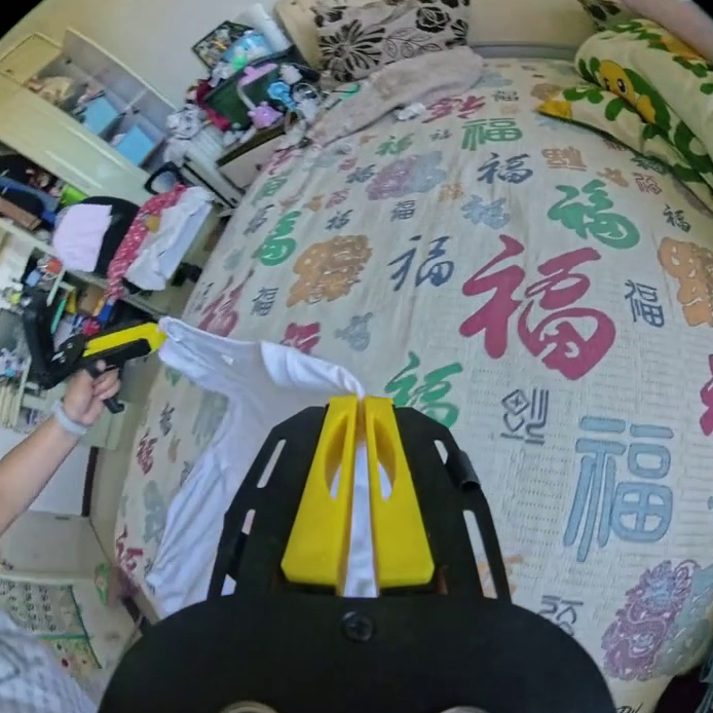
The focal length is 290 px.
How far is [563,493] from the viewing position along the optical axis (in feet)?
0.76

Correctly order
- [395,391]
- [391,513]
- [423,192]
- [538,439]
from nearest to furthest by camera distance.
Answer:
[391,513] → [538,439] → [395,391] → [423,192]

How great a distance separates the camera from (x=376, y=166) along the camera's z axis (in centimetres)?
62.6

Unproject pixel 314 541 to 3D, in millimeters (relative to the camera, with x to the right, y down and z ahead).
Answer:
(-10, 43, 59)

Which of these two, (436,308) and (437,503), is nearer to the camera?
(437,503)

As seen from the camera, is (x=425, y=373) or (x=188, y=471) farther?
(x=188, y=471)

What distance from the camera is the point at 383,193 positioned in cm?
56.1

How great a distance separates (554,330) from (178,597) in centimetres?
83.3

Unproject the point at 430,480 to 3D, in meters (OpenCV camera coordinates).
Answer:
(0.021, 0.034, 0.074)

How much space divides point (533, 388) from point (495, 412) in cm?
5.3

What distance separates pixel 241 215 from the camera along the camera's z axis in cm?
84.9

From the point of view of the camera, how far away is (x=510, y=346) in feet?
1.06

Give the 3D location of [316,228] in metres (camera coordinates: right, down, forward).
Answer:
(-0.087, -0.284, 0.613)

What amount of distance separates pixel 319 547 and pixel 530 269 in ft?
1.38

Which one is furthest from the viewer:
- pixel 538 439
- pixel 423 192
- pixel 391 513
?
pixel 423 192

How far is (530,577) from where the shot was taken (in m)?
0.21

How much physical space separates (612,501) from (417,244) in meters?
0.45

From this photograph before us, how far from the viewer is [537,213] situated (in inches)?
15.01

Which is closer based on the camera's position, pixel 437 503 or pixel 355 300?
pixel 437 503

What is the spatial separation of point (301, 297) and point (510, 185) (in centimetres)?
43.0

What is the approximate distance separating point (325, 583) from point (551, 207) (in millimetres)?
542

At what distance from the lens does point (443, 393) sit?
33.7 cm

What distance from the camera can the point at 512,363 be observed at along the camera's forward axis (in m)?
0.32
